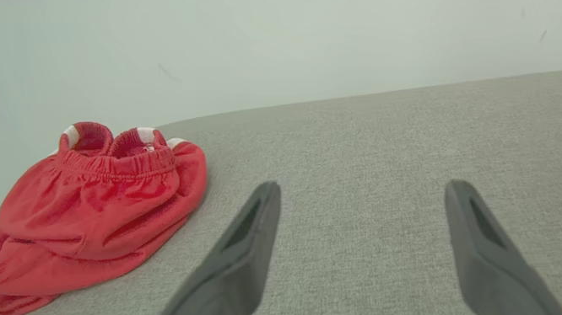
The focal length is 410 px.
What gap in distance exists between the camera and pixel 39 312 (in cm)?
28.2

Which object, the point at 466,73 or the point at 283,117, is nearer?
the point at 283,117

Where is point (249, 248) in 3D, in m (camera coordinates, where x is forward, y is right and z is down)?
(0.086, -0.006, 0.019)

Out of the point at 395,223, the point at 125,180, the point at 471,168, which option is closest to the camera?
the point at 395,223

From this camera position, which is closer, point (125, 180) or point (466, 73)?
point (125, 180)

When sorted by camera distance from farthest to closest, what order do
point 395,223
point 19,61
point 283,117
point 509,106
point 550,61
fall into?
point 19,61 → point 550,61 → point 283,117 → point 509,106 → point 395,223

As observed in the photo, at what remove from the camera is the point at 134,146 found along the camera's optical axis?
380 mm

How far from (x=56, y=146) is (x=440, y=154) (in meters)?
0.69

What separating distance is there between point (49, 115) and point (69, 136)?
437mm

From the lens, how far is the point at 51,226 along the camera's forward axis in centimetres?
28.6

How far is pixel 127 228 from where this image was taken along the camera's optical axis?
28.7 centimetres

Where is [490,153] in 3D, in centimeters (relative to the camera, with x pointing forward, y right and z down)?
(28.8, 15.7, -0.4)

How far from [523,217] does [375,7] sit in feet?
1.43

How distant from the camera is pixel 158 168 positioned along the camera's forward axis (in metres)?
0.32

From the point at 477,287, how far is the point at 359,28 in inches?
22.38

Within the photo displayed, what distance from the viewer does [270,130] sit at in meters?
0.42

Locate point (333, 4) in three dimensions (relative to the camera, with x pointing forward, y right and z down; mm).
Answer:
(593, 76, -218)

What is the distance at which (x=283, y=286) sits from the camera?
0.24 m

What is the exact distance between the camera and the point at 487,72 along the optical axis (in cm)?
59.3

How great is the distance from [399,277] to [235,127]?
28.3 cm

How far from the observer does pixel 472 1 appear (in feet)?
1.82

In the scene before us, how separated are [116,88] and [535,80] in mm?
608

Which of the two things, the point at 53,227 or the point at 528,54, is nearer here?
the point at 53,227
